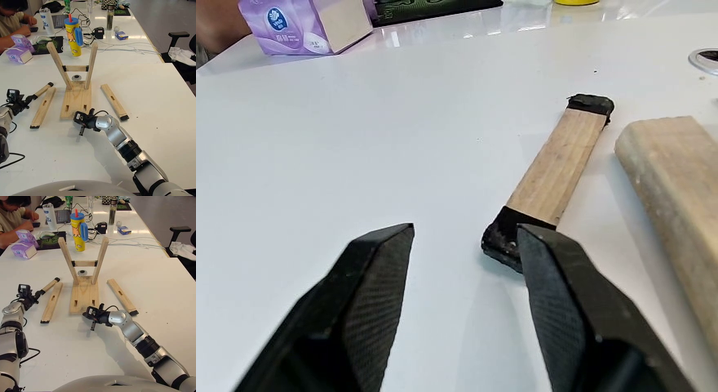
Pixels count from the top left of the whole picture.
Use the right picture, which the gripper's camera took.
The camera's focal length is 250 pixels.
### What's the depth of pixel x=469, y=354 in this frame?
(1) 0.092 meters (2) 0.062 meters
(1) 0.092 meters

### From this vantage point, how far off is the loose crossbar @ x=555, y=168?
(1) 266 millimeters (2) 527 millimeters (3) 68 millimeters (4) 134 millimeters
(4) 134 millimeters

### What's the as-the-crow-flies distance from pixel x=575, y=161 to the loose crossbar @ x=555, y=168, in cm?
1.3 centimeters

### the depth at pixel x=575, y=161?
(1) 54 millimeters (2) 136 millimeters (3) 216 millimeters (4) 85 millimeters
(2) 136 millimeters

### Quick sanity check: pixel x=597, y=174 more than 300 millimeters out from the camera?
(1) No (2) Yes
(1) No

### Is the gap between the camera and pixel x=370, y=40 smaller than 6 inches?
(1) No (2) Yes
(1) No

